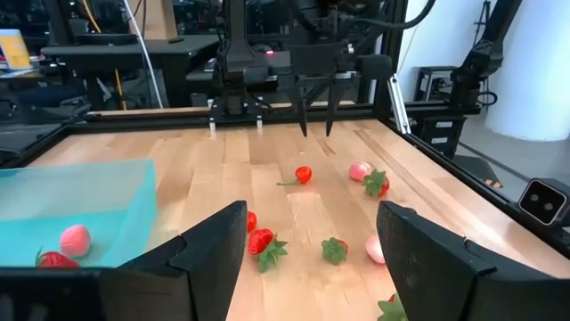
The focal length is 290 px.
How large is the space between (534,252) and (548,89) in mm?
3189

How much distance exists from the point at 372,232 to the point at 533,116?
10.909 feet

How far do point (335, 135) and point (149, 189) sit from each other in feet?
1.330

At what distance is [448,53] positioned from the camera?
3.291 meters

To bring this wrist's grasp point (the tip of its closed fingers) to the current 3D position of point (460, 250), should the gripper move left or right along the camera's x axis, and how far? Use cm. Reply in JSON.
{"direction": "right", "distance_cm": 3.0}

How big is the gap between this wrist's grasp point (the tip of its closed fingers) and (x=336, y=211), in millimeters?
281

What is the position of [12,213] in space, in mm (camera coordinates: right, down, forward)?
(-350, 64, 364)

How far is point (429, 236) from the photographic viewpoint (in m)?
0.074

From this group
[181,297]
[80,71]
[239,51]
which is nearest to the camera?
[181,297]

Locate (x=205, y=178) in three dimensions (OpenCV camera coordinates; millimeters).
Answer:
(-131, 24, 460)

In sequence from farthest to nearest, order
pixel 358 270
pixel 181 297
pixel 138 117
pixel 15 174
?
pixel 138 117 → pixel 15 174 → pixel 358 270 → pixel 181 297

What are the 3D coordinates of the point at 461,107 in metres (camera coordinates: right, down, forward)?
(0.457, -0.147, 0.751)

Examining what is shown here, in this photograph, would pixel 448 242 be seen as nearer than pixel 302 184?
Yes

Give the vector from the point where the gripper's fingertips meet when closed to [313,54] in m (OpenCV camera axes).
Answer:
(0.017, -0.134, 0.196)

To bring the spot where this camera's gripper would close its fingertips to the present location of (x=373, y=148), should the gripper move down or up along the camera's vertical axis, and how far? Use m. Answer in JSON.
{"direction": "up", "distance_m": 0.049}

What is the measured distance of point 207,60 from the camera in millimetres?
1038

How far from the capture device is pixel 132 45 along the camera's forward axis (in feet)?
3.020

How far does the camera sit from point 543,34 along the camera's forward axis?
2535 millimetres

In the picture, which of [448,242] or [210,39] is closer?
[448,242]

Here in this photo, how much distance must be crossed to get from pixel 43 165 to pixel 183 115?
0.948 feet

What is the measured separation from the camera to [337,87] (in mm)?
366

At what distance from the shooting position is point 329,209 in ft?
1.266

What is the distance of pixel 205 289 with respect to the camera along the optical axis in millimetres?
66

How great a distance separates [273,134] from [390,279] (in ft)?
1.372

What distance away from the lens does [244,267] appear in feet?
0.965

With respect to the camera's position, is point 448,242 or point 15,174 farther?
point 15,174

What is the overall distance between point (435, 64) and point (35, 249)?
3.824m
